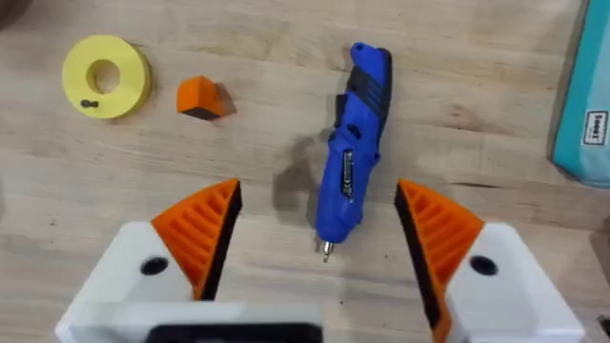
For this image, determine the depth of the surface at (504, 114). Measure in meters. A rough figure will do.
0.39
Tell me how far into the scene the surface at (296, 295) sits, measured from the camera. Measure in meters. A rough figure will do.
0.40
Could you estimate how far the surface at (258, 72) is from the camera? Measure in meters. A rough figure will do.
0.39
